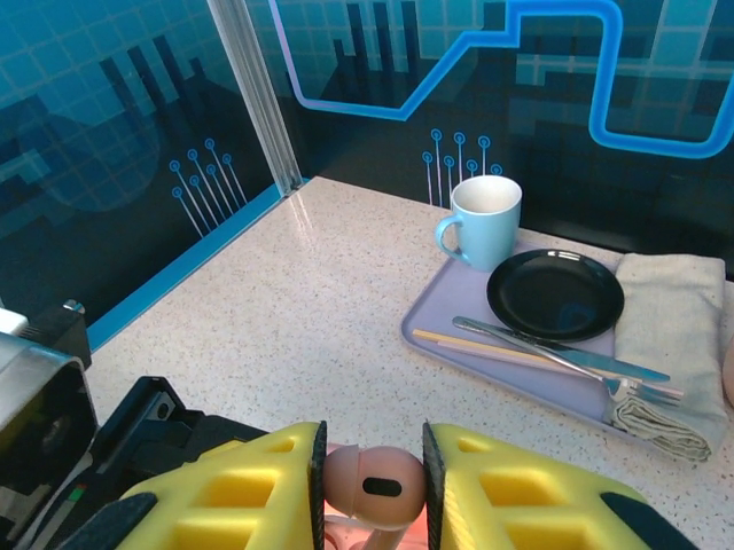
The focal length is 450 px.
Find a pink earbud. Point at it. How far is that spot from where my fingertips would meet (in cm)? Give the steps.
Where the fingertips would meet: pixel (375, 446), depth ≈ 9.3 cm
Pink earbud: pixel (375, 486), depth ≈ 8.4 cm
Forward = object depth - fingertip depth = 8.4 - 9.3 = -0.9 cm
Right of the fingertips ≈ 0.0 cm
Down from the fingertips ≈ 0.4 cm
Total distance = √(forward² + right² + down²) = √((-0.9)² + 0.0² + 0.4²) = 1.0 cm
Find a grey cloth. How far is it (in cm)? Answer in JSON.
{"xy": [666, 332], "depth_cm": 45.8}
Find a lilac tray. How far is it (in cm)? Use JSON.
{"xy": [454, 292], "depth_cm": 57.7}
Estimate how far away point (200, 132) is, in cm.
73.8
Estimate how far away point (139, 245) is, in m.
0.712
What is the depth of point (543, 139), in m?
0.555
